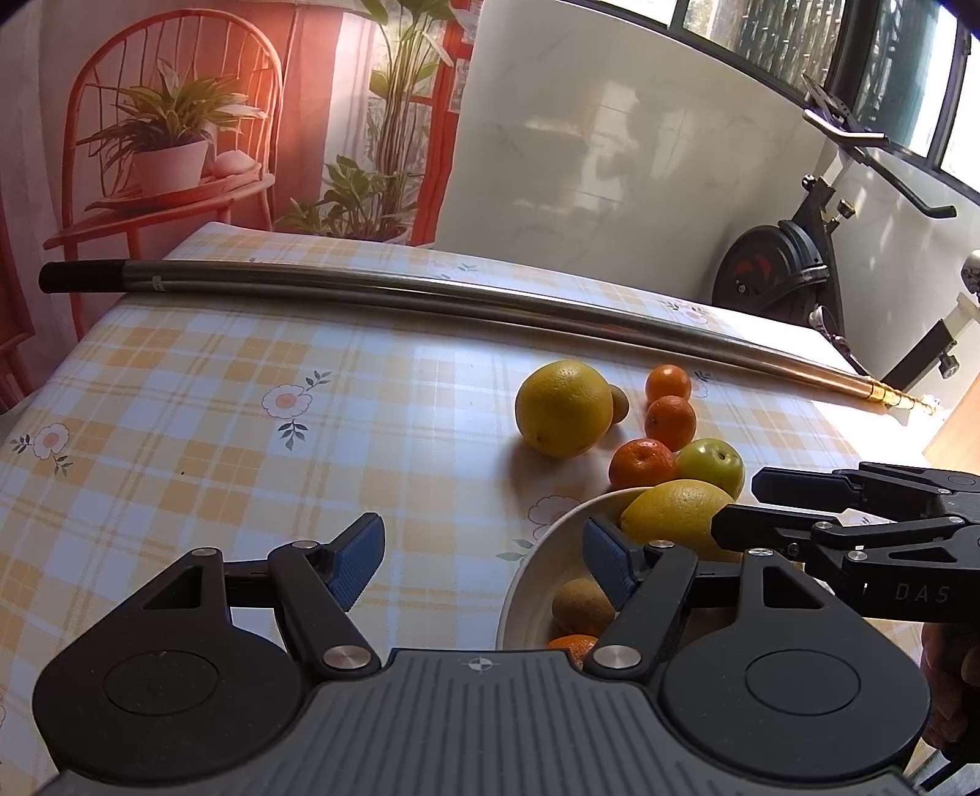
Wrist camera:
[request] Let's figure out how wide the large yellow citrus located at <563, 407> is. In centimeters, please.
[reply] 5.7 cm.
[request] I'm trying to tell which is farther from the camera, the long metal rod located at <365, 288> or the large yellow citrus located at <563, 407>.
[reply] The long metal rod.
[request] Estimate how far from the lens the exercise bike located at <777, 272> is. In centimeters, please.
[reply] 110.0 cm.
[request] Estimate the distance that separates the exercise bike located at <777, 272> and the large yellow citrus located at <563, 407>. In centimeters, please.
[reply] 126.1 cm.
